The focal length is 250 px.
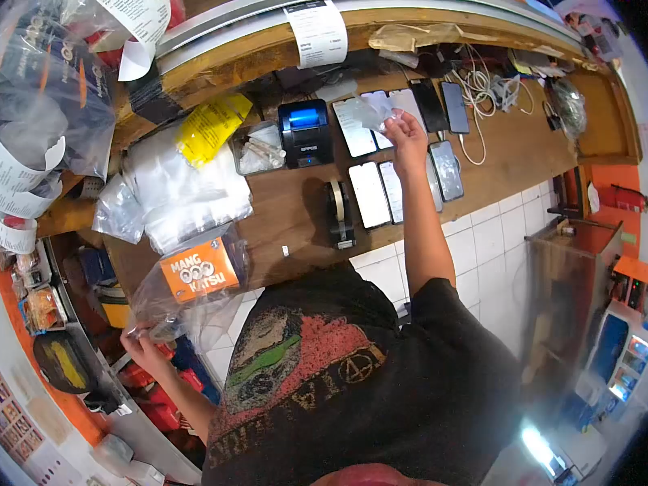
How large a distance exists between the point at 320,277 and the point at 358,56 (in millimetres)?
595

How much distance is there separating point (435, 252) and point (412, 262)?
0.151 feet

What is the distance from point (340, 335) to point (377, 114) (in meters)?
0.39

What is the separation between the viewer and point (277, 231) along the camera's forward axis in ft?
2.11

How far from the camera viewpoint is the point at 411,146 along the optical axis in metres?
0.42

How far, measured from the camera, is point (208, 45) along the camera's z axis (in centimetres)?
18.2

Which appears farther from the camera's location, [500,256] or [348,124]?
[500,256]

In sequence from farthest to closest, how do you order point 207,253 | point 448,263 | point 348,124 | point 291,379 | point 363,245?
point 363,245
point 348,124
point 207,253
point 448,263
point 291,379

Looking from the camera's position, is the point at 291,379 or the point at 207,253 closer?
the point at 291,379

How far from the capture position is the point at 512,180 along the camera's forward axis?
0.62m

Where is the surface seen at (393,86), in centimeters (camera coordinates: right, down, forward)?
(19.6, -42.3, 56.5)

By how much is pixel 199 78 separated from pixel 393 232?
56.2cm

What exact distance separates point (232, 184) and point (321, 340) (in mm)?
472

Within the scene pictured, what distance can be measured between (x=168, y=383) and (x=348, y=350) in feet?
1.17

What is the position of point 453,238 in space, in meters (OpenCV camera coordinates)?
(0.885, -0.028, 1.546)

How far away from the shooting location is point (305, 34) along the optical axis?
7.53 inches

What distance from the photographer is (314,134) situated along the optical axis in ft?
1.73

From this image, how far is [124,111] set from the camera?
0.19 meters

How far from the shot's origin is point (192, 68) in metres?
0.19

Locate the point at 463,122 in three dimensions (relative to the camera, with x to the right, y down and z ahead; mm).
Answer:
(421, -350, 592)

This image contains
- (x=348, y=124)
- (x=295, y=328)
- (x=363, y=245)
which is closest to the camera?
(x=295, y=328)

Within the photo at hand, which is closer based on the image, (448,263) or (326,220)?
(448,263)

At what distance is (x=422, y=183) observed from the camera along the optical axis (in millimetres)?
428
